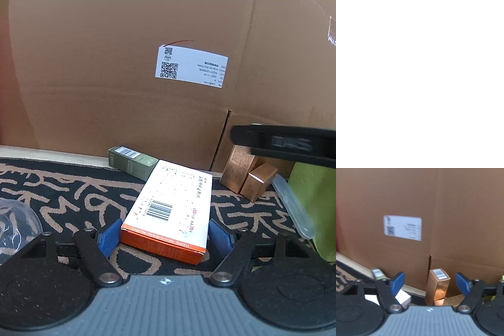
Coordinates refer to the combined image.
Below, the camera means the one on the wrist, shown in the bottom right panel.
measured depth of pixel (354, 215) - 25 cm.
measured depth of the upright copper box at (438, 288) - 19 cm.
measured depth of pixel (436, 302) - 20 cm.
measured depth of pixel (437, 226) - 19 cm.
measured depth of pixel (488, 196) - 14 cm.
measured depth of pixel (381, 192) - 20 cm.
